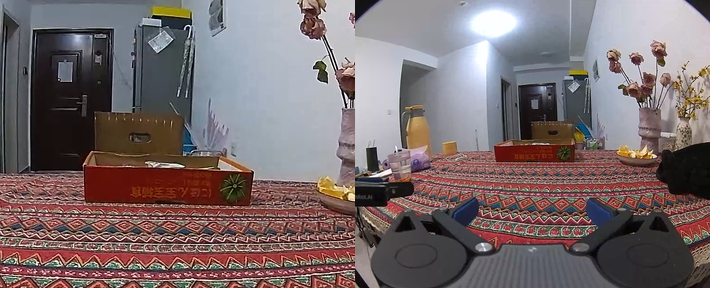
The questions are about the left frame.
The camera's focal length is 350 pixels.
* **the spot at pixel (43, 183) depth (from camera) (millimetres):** 759
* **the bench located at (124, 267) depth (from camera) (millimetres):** 368
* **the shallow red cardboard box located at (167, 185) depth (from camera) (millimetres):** 653
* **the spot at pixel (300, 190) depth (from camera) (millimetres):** 890
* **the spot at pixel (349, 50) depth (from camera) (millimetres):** 1132
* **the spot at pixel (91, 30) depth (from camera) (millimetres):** 4854
